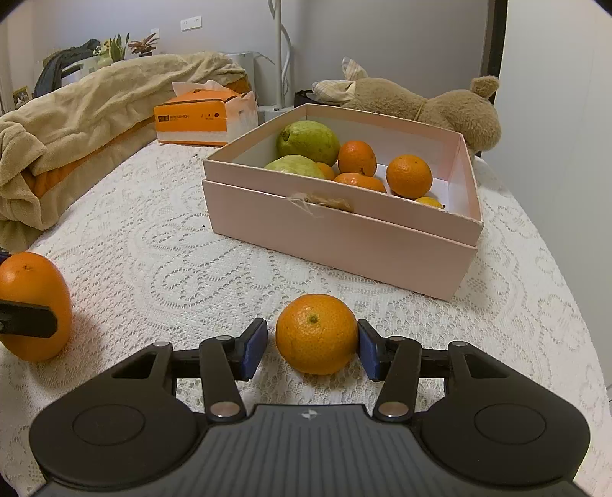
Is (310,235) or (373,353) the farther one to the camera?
(310,235)

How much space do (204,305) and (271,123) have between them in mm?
192

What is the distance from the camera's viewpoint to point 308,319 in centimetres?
12.2

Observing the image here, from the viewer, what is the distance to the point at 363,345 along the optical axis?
0.382 ft

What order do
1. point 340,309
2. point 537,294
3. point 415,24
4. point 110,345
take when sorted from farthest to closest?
point 415,24, point 537,294, point 110,345, point 340,309

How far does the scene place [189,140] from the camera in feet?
1.29

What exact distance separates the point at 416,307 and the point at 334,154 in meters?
0.18

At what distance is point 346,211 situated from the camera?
0.561 feet

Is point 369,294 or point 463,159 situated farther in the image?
point 463,159

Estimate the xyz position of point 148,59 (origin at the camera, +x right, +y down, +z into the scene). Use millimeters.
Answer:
(-348, -419, 456)

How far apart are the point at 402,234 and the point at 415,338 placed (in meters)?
0.06

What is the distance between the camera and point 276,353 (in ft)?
0.51

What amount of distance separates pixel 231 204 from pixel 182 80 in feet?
1.79

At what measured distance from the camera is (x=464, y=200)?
0.663 feet

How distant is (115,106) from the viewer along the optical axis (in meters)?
0.37

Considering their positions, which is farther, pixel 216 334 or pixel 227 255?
pixel 227 255

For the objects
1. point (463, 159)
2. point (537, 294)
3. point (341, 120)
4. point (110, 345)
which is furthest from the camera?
point (341, 120)

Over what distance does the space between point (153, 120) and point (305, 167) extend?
44.1 centimetres

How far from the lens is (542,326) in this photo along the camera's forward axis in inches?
6.18

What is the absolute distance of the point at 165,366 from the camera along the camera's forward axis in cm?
6.9

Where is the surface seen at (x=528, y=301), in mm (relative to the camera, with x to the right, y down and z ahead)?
(180, 41, 177)

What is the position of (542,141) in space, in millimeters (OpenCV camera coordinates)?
(545, -256, 455)

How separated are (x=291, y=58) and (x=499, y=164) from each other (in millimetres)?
1408
